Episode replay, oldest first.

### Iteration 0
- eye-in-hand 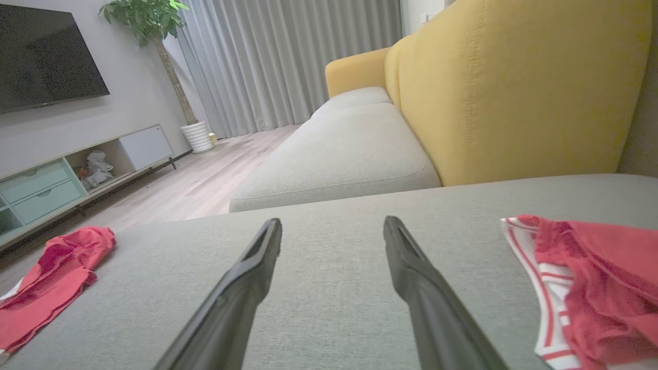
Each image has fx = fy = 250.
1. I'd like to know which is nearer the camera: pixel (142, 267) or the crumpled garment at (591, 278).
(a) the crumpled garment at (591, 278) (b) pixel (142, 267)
a
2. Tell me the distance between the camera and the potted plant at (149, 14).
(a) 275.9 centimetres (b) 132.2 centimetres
a
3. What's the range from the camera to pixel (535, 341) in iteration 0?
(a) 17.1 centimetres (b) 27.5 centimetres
a

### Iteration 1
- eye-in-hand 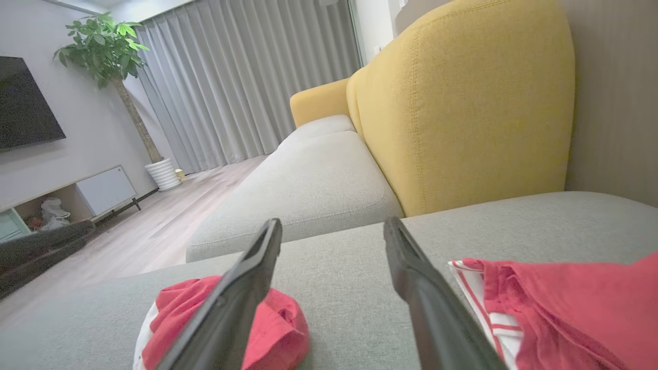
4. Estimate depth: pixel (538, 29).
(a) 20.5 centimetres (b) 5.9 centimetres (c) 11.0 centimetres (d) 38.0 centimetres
d
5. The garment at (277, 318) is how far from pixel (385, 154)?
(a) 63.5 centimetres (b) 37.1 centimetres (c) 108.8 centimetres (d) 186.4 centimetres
a
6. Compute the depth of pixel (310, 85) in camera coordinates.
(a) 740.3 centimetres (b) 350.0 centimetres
b

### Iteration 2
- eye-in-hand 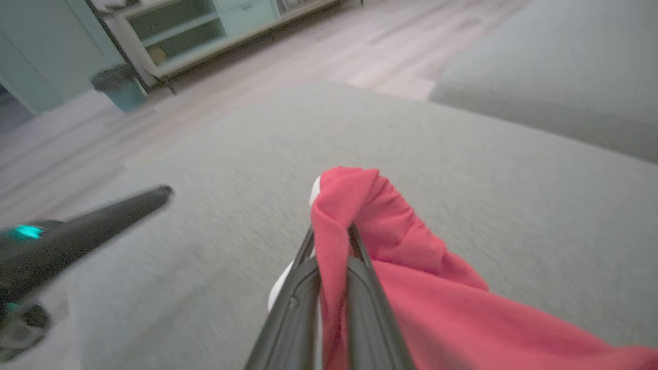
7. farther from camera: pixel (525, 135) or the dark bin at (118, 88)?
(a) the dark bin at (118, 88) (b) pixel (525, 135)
a
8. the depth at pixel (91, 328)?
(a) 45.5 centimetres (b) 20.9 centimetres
b
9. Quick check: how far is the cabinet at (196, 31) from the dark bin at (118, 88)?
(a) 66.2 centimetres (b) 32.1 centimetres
a

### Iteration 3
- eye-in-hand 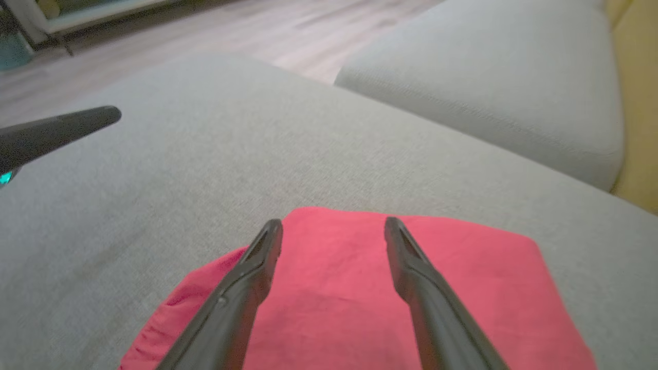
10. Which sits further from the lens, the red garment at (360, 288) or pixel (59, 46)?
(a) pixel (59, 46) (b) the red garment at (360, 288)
a
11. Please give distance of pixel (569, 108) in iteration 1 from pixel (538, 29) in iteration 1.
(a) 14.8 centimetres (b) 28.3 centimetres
a

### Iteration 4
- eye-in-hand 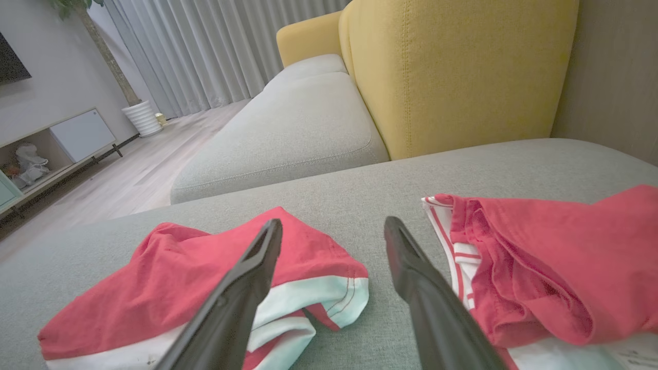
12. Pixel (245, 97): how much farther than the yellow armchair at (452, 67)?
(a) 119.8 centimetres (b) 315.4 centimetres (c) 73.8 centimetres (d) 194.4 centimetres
b
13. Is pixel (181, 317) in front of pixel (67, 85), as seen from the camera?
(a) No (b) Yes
b
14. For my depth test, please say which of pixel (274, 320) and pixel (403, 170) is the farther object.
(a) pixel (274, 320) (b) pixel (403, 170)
b
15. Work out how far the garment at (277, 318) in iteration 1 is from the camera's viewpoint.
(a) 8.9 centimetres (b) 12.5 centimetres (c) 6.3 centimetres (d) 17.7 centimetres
d
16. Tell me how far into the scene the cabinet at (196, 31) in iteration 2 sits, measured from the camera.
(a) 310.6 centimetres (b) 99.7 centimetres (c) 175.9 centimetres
c
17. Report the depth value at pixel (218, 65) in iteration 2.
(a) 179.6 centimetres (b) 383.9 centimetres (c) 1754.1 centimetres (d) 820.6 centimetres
a
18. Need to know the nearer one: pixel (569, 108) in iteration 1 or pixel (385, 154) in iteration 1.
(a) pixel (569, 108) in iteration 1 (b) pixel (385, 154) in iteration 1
a
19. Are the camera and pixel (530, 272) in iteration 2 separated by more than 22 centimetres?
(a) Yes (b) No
b
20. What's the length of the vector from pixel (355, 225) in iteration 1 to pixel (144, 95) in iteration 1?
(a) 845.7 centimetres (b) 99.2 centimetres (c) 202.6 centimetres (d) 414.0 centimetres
d
